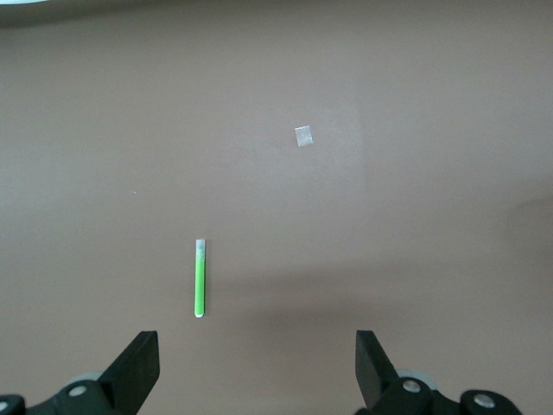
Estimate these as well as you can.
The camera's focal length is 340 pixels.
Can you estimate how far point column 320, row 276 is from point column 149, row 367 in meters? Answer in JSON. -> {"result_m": 0.427}
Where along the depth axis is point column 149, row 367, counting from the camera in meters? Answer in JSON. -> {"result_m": 0.141}
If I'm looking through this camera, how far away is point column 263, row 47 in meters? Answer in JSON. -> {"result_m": 0.536}
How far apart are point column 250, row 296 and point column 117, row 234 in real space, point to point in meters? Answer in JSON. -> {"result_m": 0.252}
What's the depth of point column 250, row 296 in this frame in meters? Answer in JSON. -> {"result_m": 0.561}
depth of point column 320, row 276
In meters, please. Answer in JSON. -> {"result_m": 0.548}
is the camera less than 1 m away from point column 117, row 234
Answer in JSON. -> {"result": true}
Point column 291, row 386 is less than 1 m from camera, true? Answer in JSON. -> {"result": true}
